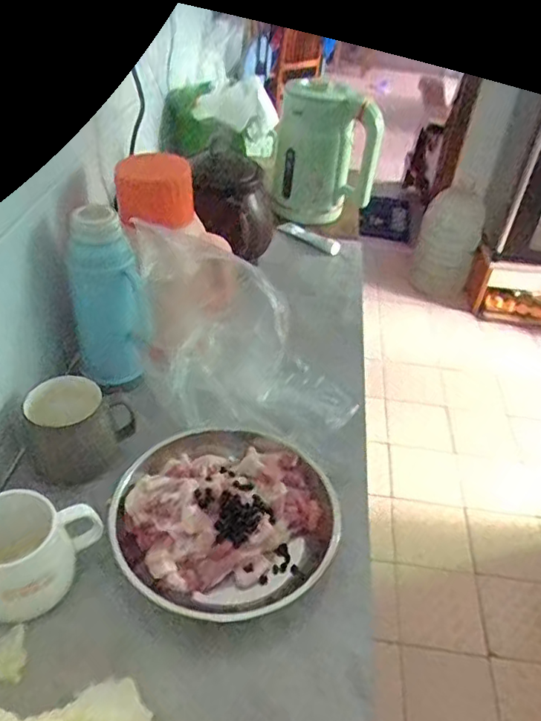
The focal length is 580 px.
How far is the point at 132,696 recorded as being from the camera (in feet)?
1.529

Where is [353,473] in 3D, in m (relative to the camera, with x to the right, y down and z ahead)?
(0.095, 0.129, 0.661)

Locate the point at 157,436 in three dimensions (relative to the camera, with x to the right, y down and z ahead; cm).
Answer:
(-13.4, 9.0, 68.0)

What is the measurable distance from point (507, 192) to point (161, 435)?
2.236 m

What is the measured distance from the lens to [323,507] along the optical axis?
610mm

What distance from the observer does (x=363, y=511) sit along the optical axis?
0.636 m

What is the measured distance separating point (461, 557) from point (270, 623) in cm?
106.8

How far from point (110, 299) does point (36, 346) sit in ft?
0.328

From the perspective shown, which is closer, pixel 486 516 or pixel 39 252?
pixel 39 252

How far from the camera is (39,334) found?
0.664 meters

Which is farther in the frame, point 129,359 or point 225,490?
point 129,359

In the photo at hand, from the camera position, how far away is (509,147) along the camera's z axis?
7.735 feet

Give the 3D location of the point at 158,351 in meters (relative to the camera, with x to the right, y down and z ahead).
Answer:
(-0.135, -0.011, 0.693)

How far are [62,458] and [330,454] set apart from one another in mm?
297

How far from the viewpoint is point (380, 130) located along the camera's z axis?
1.053 metres

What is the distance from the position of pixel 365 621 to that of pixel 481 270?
6.382 feet

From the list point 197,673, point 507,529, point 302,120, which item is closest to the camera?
point 197,673

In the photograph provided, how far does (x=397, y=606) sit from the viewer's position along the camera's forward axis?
1.341 meters

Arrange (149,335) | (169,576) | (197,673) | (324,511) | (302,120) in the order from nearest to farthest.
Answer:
(197,673)
(169,576)
(324,511)
(149,335)
(302,120)

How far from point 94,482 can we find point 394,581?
38.31 inches

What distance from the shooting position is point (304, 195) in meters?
1.122

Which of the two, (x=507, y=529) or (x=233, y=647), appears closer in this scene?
(x=233, y=647)

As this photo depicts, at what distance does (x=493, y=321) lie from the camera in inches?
88.74
